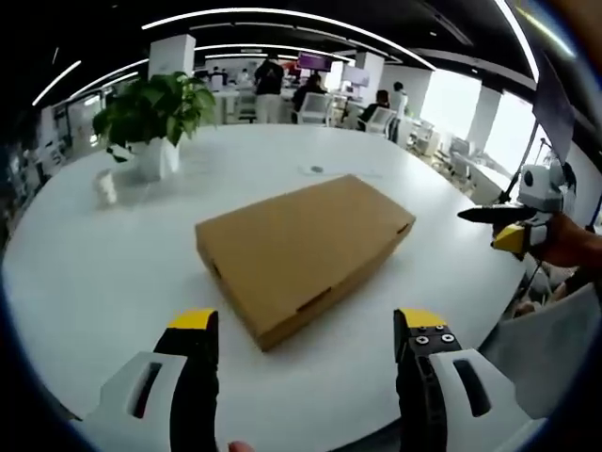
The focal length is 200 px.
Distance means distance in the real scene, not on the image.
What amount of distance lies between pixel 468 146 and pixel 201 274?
4580mm

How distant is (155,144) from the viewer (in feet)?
1.191

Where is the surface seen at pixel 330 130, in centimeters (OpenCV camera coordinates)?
(12.6, -52.2, 101.0)

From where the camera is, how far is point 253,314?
151mm

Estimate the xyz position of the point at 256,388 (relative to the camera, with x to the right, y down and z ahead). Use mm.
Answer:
(-58, 184, 164)

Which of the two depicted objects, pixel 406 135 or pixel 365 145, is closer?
pixel 365 145

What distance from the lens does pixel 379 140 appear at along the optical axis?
104.5cm

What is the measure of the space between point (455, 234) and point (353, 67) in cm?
400.0

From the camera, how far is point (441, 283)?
31.3 centimetres

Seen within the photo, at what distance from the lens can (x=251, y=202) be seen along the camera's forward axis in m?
0.416

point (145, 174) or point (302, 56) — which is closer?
point (145, 174)

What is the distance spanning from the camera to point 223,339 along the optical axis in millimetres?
202

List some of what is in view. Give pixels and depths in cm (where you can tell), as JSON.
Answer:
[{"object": "closed brown cardboard shoe box", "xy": [303, 251], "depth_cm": 21.2}, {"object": "potted green plant", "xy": [151, 119], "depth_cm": 30.7}, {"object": "small white cup", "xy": [104, 186]}, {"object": "round white table", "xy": [93, 272]}]

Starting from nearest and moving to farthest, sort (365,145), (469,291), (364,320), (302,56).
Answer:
(364,320), (469,291), (365,145), (302,56)

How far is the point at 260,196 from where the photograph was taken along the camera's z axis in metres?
0.436

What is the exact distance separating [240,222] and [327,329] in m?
0.176

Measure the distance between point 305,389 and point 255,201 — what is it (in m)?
0.364

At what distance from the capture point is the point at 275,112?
254.8cm
